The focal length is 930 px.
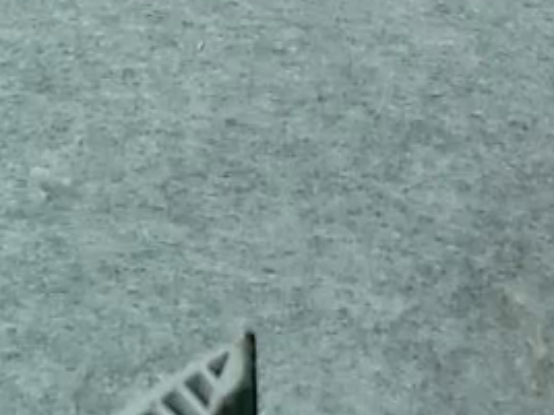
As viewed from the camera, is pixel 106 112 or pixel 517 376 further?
pixel 106 112

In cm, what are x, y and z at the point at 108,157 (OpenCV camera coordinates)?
(-5.4, -1.6, 30.5)

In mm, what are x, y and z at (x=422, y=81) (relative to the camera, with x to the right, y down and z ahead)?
(54, -47, 345)

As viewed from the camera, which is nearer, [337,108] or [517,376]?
[517,376]

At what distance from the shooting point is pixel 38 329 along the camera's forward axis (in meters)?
0.253

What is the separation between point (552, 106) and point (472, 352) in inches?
4.91

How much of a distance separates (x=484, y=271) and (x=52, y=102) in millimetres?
157

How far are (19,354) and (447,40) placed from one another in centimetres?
20.7

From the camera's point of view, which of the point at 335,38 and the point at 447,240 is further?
the point at 335,38

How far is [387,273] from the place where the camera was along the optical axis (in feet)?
0.900

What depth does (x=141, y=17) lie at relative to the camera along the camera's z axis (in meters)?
0.366

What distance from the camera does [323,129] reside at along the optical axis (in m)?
0.322

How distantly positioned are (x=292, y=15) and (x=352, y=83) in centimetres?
4.8

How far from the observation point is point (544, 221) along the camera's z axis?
11.55 inches

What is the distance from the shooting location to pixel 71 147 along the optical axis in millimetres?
308

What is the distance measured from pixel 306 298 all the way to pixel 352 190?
0.162 ft

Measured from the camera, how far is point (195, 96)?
331 mm

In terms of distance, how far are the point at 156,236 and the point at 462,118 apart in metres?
0.121

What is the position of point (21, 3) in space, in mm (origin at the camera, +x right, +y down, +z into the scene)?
(-97, -78, 368)

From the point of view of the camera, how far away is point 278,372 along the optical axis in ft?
0.805

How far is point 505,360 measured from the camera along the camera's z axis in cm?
25.2
